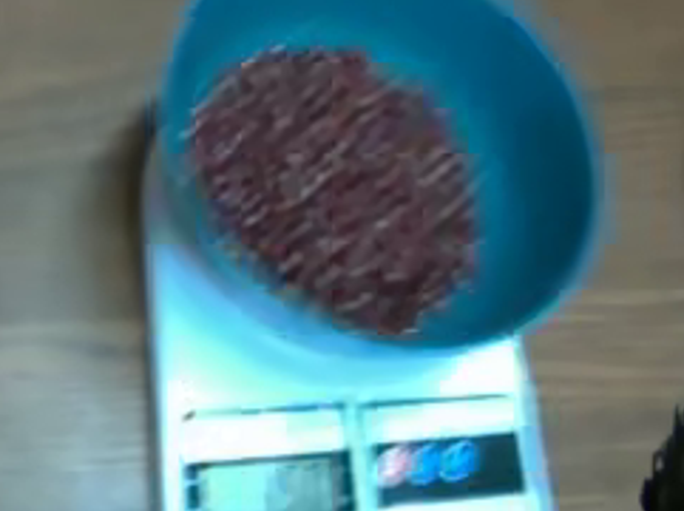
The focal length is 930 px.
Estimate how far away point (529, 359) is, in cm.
40.8
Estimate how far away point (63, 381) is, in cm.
35.4
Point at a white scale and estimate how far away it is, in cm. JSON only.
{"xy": [350, 464], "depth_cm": 34.9}
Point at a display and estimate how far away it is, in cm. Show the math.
Position in the image: (256, 492)
Opposite edges: (197, 498), (344, 485)
Apparent size = √((344 - 197)² + (498 - 485)²) = 148 px
True size ≈ 5.6 cm
Distance = focal length × true size / apparent size = 930 × 5.6 / 148 = 35.2 cm
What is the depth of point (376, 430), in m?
0.357
